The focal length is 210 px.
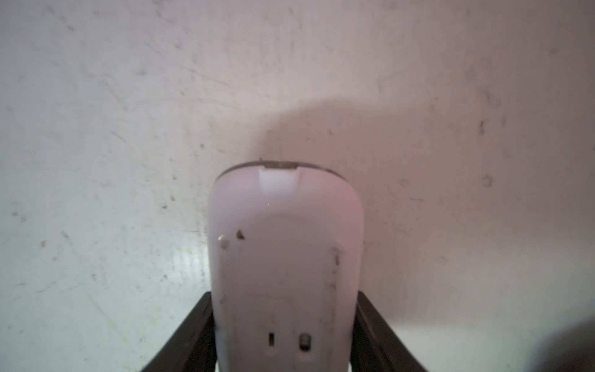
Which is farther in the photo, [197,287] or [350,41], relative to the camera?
[197,287]

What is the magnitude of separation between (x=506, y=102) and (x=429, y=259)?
6.8 cm

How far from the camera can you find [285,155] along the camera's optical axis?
0.093 m

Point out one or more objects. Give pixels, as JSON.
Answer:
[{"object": "white mouse", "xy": [285, 241]}]

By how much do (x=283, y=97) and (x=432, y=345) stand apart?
133 millimetres

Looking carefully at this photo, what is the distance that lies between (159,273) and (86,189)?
2.06 inches

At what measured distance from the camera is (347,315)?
0.074 metres

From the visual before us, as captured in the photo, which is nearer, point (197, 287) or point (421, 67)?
point (421, 67)

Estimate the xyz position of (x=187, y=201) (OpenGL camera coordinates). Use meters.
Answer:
(-0.048, -0.007, -0.100)

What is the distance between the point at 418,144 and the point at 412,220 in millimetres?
31

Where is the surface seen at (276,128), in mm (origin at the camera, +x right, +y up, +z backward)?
(-5, 23, -91)

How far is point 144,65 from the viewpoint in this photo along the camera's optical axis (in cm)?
9.1

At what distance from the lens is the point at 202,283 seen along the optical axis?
108mm

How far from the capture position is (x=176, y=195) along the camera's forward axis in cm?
10.0

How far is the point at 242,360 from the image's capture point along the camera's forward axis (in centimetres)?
7.6

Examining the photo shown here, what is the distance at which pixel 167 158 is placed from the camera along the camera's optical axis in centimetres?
9.7

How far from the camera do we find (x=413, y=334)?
10.4 cm
